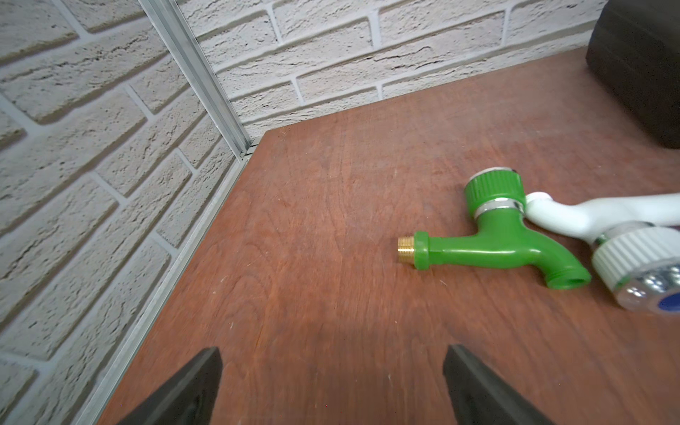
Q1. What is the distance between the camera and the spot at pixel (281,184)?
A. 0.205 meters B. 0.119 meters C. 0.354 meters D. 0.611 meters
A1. C.

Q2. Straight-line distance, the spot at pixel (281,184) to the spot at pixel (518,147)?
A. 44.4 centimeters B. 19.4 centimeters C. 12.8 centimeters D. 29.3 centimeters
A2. D.

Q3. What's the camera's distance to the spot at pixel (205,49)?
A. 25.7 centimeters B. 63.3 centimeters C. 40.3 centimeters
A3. C.

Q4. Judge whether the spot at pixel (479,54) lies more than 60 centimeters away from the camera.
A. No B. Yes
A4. A.

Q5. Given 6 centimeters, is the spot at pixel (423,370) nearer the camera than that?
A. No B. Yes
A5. A.

